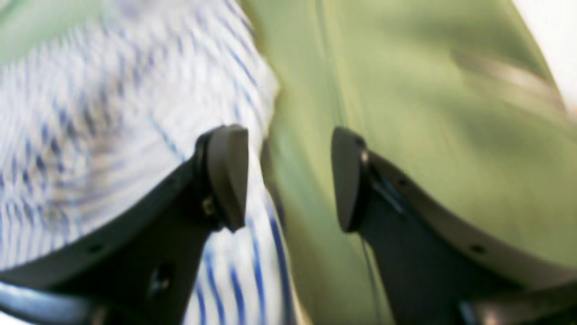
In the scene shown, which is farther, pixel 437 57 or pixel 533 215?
pixel 437 57

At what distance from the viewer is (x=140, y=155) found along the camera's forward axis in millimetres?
251

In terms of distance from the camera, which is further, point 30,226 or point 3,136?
point 3,136

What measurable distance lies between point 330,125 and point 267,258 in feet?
0.40

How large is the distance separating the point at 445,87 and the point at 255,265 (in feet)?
0.69

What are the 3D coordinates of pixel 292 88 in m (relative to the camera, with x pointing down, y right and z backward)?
(-0.073, 0.003, -0.243)

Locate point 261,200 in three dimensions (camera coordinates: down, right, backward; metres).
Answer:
(0.031, -0.023, -0.206)

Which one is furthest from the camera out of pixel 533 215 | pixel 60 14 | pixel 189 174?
pixel 60 14

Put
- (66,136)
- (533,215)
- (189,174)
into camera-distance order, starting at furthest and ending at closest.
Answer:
1. (66,136)
2. (533,215)
3. (189,174)

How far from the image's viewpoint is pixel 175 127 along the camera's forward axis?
25.6 centimetres

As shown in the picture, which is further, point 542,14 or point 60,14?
point 60,14

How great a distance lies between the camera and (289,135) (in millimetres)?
224

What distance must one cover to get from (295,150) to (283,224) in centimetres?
6.4

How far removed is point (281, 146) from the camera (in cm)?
22.2

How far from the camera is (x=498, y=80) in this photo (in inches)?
7.86

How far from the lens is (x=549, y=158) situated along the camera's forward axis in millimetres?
171

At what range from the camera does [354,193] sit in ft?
0.29

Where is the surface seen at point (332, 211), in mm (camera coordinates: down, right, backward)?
(37, 33, -191)

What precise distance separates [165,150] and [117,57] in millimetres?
176

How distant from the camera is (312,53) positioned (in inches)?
10.02

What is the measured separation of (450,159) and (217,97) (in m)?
0.22

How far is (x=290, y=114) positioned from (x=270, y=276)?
13.8 cm

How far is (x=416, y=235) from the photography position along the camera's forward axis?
6.3cm
